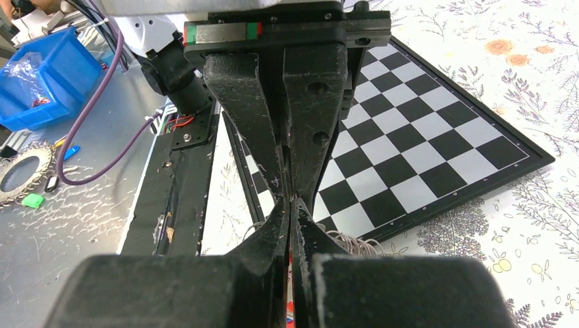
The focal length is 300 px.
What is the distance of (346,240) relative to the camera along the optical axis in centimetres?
30.3

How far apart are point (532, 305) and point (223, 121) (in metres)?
0.46

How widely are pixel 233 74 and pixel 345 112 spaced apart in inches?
3.48

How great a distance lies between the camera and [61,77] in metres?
0.66

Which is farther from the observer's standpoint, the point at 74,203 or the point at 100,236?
the point at 74,203

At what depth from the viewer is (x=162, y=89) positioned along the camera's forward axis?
18.44 inches

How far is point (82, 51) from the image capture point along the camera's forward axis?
75.0 centimetres

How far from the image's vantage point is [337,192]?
34.6 cm

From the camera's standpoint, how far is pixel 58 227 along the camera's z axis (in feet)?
1.55

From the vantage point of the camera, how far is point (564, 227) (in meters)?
0.28

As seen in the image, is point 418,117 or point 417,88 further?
point 417,88

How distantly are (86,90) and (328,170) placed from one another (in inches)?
27.33

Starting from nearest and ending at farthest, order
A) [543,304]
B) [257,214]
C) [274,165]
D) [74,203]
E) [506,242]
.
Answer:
[274,165]
[543,304]
[506,242]
[257,214]
[74,203]

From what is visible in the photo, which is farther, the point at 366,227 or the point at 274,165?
the point at 366,227

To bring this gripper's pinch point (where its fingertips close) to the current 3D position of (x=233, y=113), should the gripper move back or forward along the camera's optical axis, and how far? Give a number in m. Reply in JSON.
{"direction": "back", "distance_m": 0.023}

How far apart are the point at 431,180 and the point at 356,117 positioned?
0.444ft

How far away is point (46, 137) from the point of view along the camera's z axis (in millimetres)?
658

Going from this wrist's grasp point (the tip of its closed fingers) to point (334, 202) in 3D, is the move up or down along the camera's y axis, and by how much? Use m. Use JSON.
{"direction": "down", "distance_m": 0.022}

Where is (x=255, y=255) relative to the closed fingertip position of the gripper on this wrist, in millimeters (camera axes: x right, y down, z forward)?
(-9, 5, -72)

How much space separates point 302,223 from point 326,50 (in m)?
0.06

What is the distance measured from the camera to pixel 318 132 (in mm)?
132

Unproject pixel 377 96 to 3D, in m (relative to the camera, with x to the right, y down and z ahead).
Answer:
(0.122, -0.101, 0.420)

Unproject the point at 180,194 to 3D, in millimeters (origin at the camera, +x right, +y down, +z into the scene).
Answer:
(-168, 41, 442)

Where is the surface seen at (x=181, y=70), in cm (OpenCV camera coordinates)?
(-17.6, -15.3, 46.5)

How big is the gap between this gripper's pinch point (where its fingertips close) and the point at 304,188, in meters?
0.01

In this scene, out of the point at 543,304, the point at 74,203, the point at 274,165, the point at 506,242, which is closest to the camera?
the point at 274,165

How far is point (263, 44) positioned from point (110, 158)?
552 millimetres
